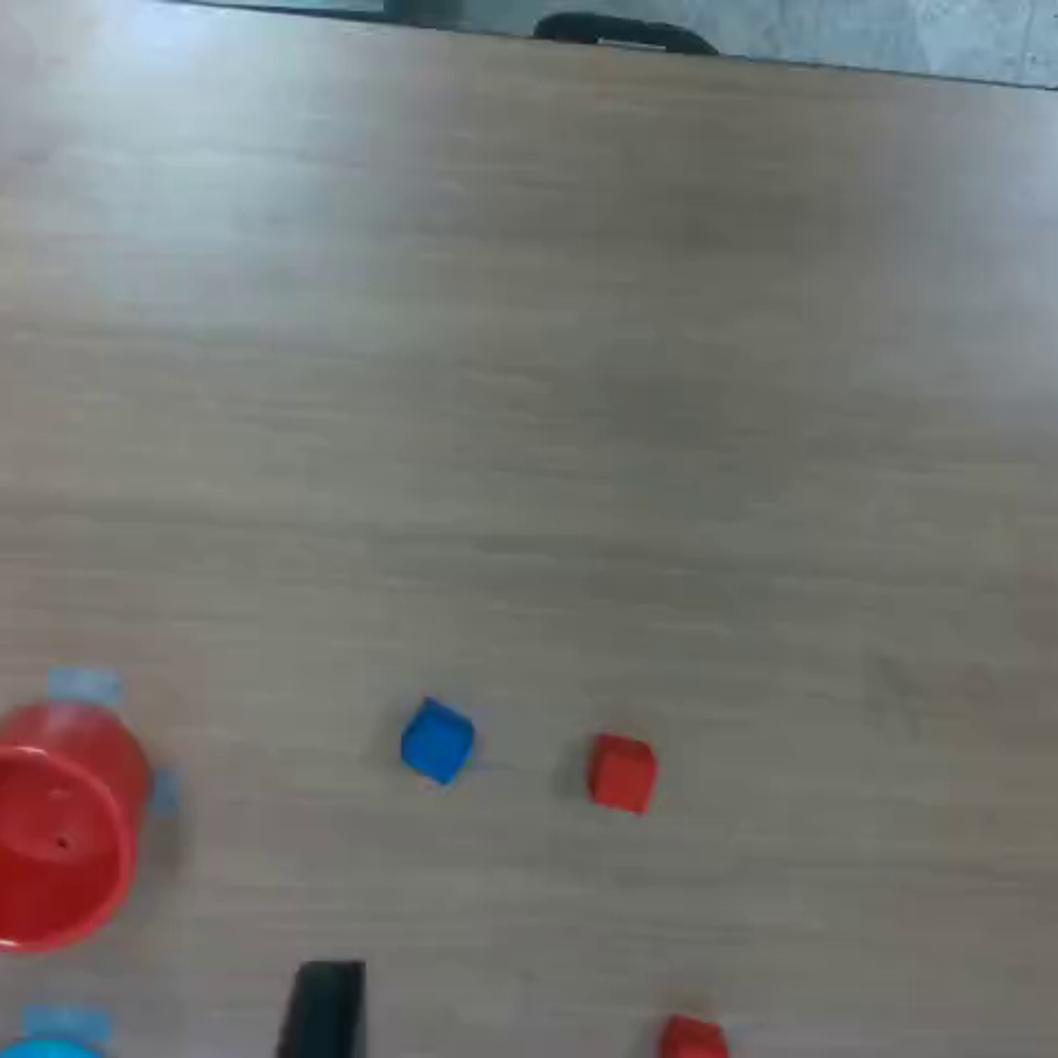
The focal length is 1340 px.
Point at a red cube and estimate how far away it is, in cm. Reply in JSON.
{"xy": [624, 772], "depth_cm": 61.8}
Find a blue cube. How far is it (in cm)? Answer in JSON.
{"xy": [439, 743], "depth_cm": 60.8}
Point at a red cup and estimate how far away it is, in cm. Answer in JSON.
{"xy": [20, 838], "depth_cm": 63.5}
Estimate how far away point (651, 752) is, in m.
0.631
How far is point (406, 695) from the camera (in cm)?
63.2
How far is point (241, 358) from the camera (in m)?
0.591
